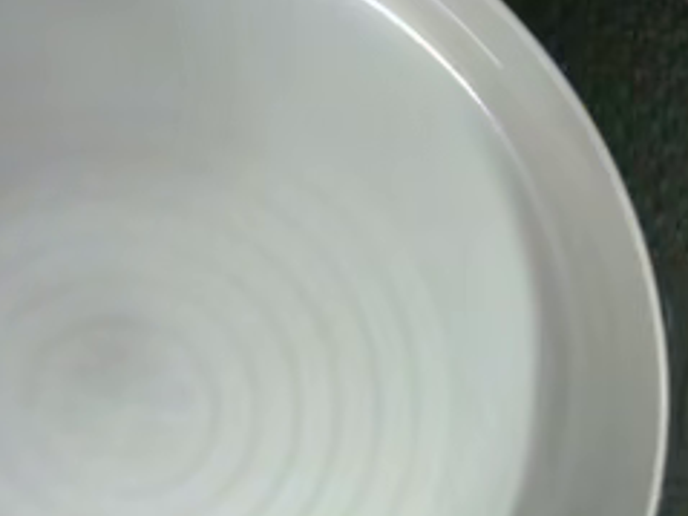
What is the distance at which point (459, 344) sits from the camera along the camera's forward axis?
6.83 inches

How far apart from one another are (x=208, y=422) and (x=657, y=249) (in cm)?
8.9

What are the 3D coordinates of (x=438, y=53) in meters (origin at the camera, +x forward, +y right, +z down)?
(0.167, 0.017, -0.036)

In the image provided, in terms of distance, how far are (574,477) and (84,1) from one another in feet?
0.393

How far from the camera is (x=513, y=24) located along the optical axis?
166 mm

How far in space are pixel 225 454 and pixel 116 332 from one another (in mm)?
29

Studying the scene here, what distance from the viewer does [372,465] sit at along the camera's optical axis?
0.178 metres

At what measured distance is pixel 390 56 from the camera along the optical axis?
0.552 feet

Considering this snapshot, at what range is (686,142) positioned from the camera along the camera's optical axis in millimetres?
166

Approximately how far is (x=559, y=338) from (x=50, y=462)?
9.5 centimetres

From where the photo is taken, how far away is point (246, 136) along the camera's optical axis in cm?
17.2

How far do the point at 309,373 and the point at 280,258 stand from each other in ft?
0.071

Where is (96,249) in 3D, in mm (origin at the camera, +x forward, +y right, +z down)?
(176, -42, -1)

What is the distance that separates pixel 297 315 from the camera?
6.90 inches

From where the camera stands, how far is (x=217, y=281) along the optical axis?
176 mm

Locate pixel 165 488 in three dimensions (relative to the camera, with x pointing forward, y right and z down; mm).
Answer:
(181, -32, 43)

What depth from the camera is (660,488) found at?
0.571 ft
